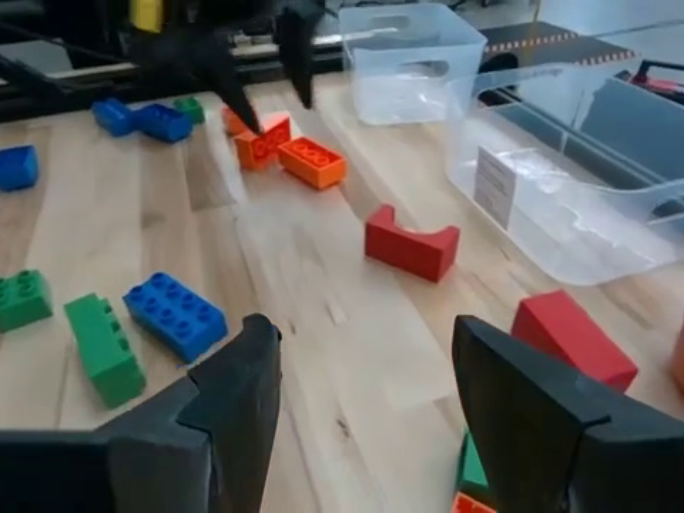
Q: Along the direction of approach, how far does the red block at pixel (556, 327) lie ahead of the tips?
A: approximately 5.0 in
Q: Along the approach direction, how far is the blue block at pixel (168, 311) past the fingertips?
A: approximately 6.2 in
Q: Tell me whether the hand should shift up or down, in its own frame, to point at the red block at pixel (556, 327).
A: down
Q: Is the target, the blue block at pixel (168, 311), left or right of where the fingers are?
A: left
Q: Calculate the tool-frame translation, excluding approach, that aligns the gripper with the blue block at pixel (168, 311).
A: left by 4.1 in, then down by 2.8 in
